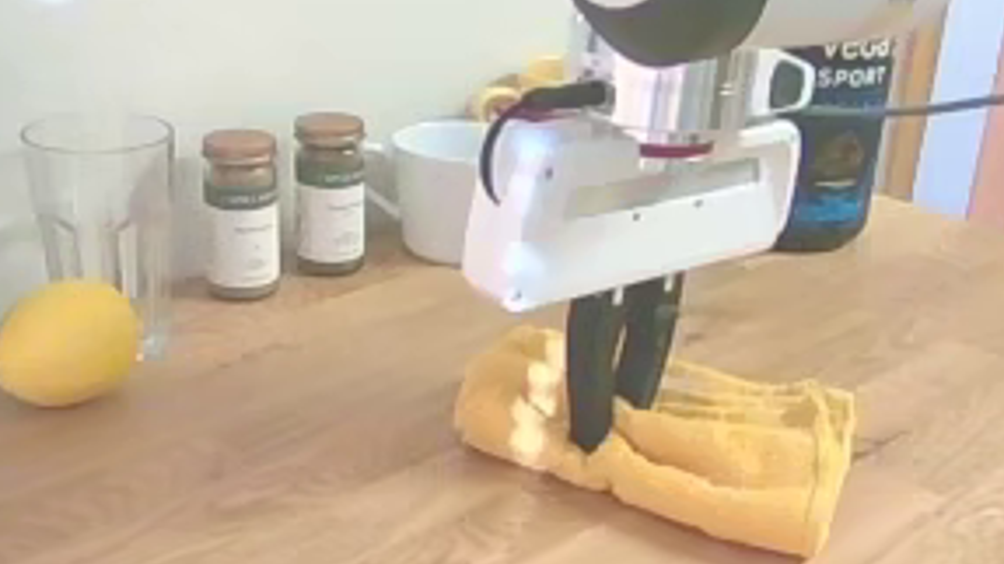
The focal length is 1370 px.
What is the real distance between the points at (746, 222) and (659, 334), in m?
0.07
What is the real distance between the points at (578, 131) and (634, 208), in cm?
5.0
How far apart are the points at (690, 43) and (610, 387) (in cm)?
24.2
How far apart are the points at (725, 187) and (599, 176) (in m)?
0.10
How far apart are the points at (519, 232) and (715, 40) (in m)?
0.14
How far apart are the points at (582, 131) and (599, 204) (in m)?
0.04
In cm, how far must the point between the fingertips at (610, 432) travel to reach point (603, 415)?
2.8
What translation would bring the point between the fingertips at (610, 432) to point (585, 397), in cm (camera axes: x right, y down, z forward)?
-1.5, -1.9, -1.9
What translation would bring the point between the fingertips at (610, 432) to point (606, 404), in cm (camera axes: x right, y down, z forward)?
-0.5, -1.6, -2.8
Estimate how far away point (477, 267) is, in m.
0.62
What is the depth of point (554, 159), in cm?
59.4
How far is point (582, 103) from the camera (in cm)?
61.1
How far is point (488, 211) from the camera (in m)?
0.61
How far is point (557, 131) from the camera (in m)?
0.61
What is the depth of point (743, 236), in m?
0.71
